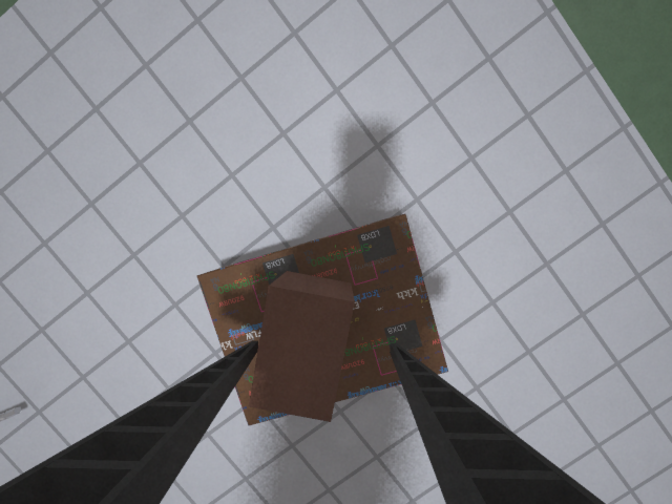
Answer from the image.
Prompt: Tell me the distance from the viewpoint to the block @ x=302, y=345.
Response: 13.5cm.

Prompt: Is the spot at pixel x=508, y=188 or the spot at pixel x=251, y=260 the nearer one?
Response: The spot at pixel x=251, y=260.

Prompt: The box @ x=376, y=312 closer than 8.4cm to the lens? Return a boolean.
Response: False

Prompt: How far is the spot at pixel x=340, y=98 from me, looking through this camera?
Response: 20.5cm.

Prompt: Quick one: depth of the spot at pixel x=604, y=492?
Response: 23.1cm.

